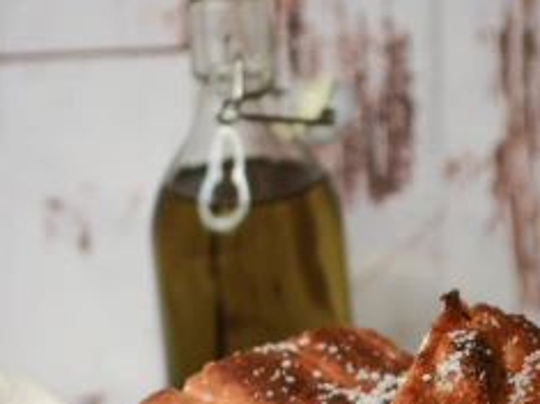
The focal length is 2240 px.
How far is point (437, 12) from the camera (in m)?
0.979
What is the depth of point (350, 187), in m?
0.996
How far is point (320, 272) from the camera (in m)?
0.875
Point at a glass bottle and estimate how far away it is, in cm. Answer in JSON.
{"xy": [244, 200], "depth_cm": 85.1}
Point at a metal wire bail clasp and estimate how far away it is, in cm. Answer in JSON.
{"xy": [233, 159], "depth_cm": 85.6}
